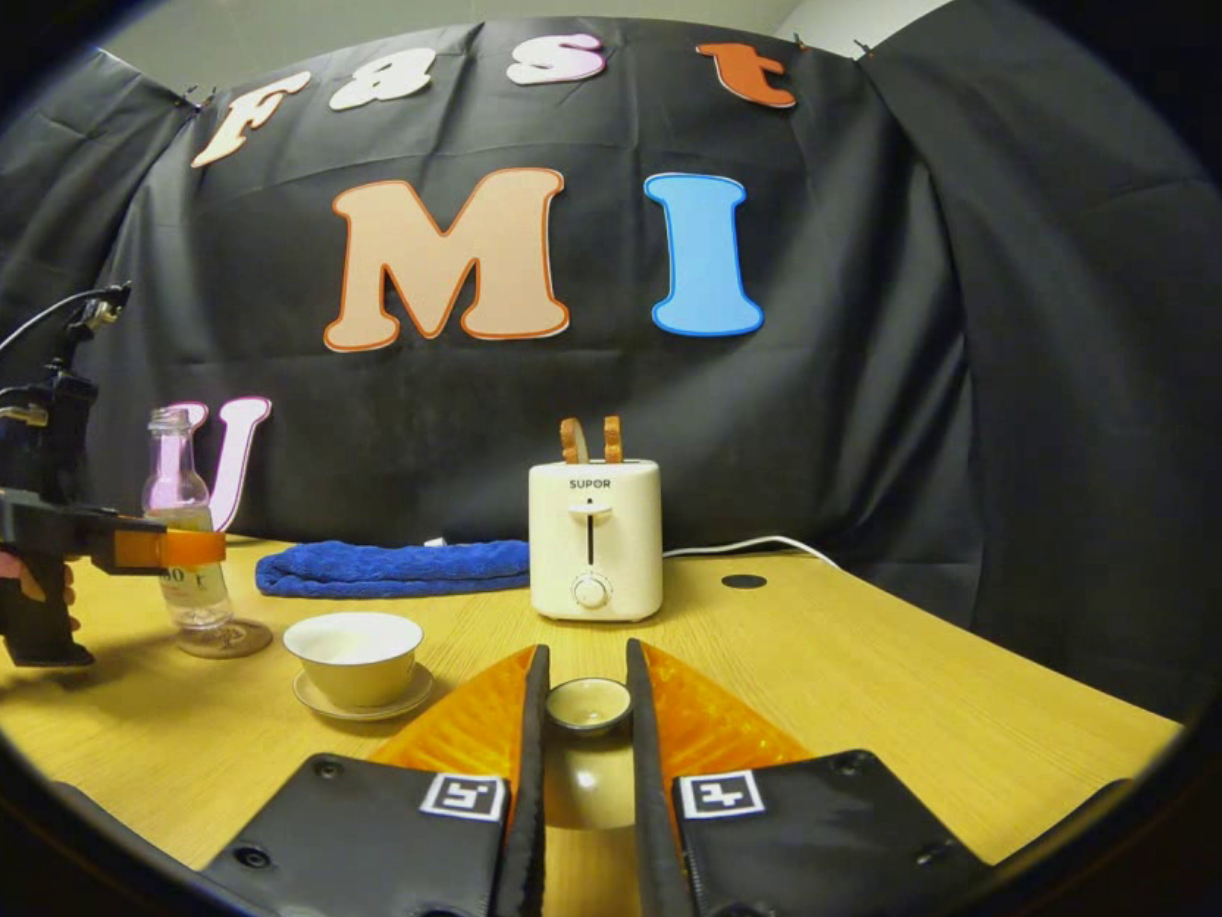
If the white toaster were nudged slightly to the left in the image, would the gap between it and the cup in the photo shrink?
Yes
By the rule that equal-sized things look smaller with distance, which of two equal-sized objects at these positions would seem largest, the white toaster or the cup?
The cup
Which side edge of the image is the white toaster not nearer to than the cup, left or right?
Left
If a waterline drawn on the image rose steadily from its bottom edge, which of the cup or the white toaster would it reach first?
The cup
